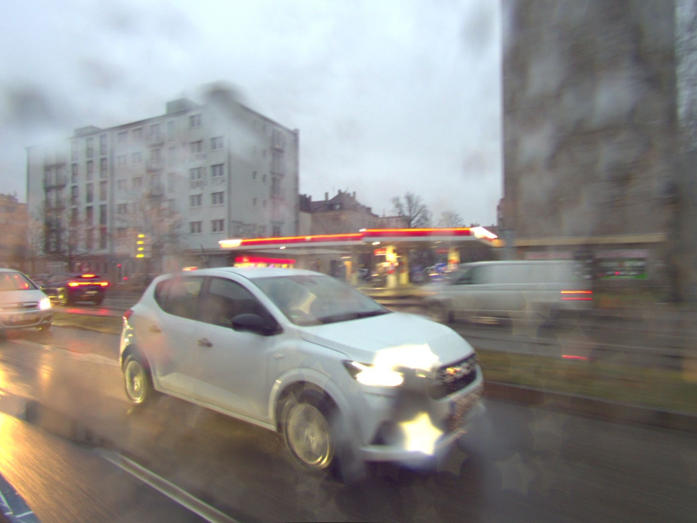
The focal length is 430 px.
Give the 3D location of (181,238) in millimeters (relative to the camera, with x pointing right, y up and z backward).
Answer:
(-17899, 2409, -45970)

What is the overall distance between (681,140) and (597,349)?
12.2 meters

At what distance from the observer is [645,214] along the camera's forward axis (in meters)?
35.5

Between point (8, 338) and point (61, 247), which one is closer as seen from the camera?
point (8, 338)

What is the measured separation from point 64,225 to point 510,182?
176 ft

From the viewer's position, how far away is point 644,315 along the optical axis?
15695 millimetres

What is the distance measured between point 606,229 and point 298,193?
108 ft

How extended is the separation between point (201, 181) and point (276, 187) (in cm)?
901

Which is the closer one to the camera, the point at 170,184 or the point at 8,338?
the point at 8,338

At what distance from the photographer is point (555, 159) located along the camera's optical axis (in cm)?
3822

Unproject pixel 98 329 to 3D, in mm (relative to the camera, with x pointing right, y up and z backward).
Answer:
(-6190, -1624, -10529)

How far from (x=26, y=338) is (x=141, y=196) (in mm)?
43881

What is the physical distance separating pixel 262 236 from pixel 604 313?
130ft

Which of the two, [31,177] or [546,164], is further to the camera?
[31,177]

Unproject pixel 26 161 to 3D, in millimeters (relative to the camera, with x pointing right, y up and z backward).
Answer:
(-44616, 13439, -58689)

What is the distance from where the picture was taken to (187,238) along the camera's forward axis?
45.6 meters

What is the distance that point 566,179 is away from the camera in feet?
124

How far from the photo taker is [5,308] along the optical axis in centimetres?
1013

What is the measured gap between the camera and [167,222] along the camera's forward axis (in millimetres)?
47000

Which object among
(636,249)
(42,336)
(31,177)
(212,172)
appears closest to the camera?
(42,336)

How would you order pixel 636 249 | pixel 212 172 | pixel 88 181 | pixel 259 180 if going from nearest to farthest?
1. pixel 636 249
2. pixel 212 172
3. pixel 259 180
4. pixel 88 181

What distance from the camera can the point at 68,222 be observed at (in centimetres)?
5469

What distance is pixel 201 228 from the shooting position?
1762 inches
